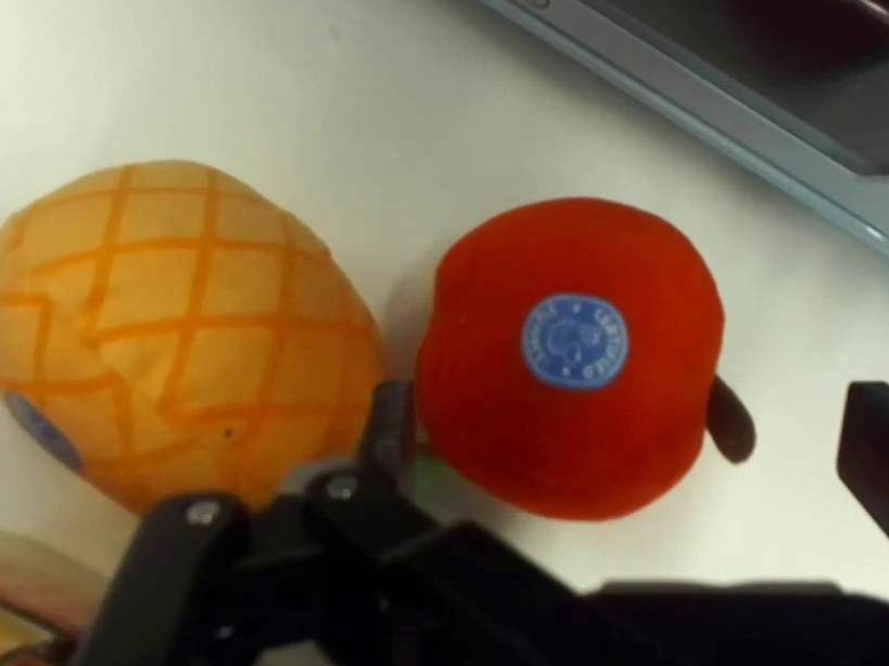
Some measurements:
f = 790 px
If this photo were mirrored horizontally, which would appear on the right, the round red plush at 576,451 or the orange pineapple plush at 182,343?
the orange pineapple plush
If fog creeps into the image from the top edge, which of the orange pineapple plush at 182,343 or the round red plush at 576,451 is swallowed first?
the orange pineapple plush
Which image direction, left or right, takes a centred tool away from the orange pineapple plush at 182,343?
right
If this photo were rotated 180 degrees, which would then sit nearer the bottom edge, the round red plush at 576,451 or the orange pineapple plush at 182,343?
the orange pineapple plush
